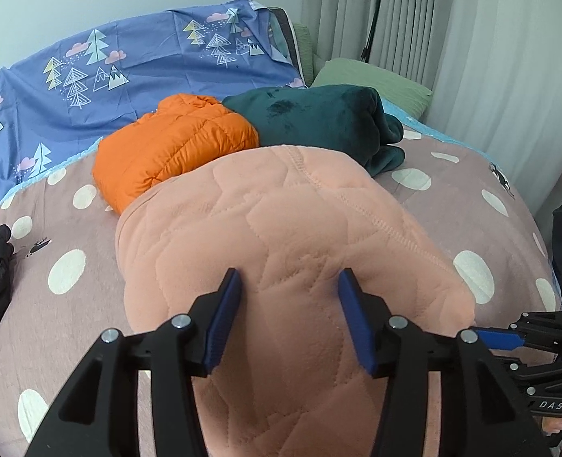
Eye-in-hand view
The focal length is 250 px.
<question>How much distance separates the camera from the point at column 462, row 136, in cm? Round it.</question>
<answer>around 82cm</answer>
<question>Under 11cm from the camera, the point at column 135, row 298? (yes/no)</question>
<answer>no</answer>
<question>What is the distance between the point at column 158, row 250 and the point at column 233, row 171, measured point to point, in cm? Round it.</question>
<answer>around 8cm</answer>
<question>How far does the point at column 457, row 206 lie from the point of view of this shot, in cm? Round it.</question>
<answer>around 31cm</answer>
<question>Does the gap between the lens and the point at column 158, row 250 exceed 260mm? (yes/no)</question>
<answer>no</answer>
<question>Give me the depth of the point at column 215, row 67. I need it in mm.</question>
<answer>around 828mm</answer>
